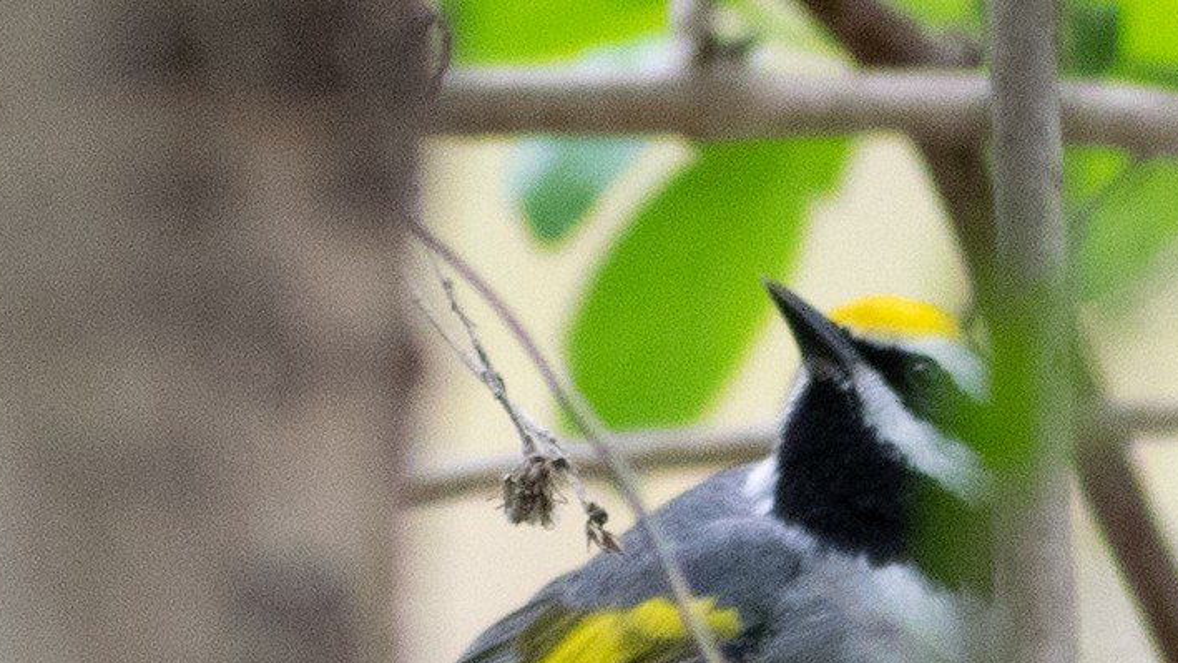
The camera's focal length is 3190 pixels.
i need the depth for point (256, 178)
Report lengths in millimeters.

The camera is 186 millimeters from point (256, 178).

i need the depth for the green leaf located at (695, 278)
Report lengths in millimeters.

The camera is 367 millimeters from the green leaf located at (695, 278).

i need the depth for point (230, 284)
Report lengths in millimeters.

The camera is 185 millimeters from point (230, 284).

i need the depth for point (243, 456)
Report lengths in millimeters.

The camera is 186 millimeters from point (243, 456).

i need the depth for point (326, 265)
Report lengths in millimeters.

The camera is 188 millimeters from point (326, 265).

